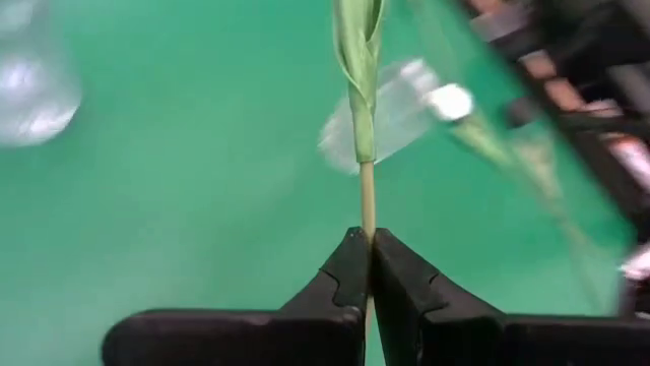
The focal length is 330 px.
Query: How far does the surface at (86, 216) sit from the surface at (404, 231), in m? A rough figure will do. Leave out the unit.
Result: 0.25
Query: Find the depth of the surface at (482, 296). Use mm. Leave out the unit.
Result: 333
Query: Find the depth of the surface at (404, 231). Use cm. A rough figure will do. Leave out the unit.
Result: 32
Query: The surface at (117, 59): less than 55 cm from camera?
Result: Yes
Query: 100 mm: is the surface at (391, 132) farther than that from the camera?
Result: Yes
